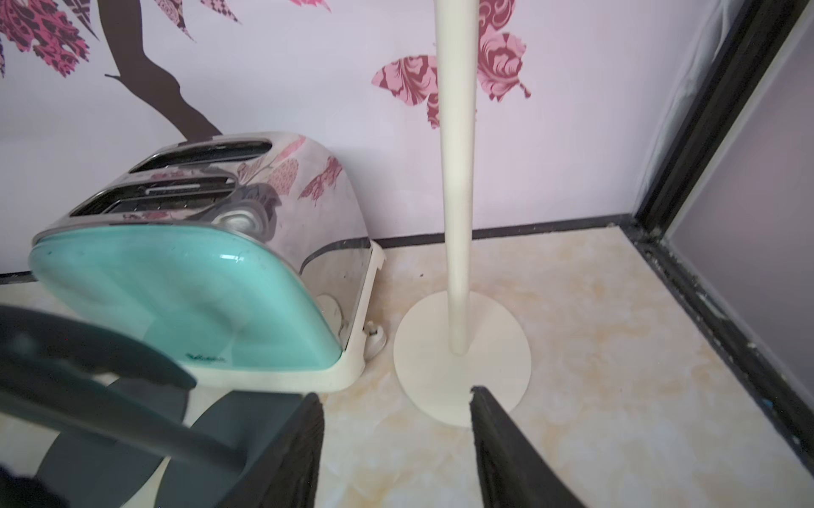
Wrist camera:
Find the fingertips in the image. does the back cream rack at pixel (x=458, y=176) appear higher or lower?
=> The back cream rack at pixel (x=458, y=176) is higher in the image.
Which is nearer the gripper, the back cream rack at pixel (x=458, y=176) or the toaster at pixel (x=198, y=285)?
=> That's the back cream rack.
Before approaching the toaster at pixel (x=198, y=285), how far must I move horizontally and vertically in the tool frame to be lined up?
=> Shift 14.2 cm to the left and 2.7 cm down.
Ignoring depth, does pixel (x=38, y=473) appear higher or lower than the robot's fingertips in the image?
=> In the image, pixel (x=38, y=473) appears lower than the robot's fingertips.
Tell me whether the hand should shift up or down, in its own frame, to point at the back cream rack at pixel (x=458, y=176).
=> Move the gripper up.
